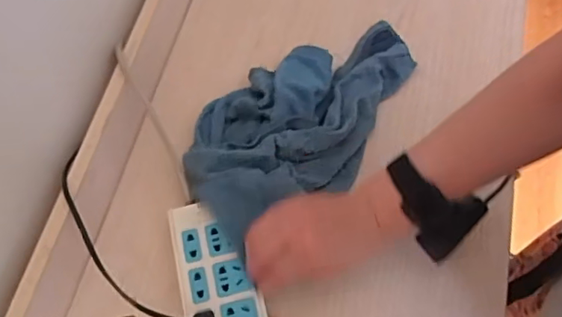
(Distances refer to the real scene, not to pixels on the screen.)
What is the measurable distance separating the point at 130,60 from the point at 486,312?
0.447 meters

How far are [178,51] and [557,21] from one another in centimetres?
127.0

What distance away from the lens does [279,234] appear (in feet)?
1.523

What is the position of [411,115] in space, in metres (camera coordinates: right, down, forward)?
(0.153, -0.050, 0.636)

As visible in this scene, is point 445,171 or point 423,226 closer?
point 445,171

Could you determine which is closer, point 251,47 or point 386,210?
point 386,210

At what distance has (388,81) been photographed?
0.619 meters

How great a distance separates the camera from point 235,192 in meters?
0.540

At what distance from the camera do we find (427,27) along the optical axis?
2.228 feet

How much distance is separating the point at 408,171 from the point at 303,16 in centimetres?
28.1

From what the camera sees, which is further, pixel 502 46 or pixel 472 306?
pixel 502 46

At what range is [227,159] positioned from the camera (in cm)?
56.1

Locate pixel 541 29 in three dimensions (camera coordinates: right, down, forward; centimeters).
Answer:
(72.3, -35.8, 150.2)

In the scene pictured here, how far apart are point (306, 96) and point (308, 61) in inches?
2.08

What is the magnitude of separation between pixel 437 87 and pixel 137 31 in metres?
0.354

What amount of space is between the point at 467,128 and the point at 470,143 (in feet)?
0.039

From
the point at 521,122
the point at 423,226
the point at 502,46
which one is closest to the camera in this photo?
the point at 521,122

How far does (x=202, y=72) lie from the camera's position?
0.668 metres

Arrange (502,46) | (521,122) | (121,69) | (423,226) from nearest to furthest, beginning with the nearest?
(521,122), (423,226), (121,69), (502,46)

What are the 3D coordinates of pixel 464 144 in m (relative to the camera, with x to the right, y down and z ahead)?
(0.149, -0.011, 0.441)

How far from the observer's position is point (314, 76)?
0.623 metres

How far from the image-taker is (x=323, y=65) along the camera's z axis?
0.630 m

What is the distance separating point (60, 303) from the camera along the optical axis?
52.4 cm
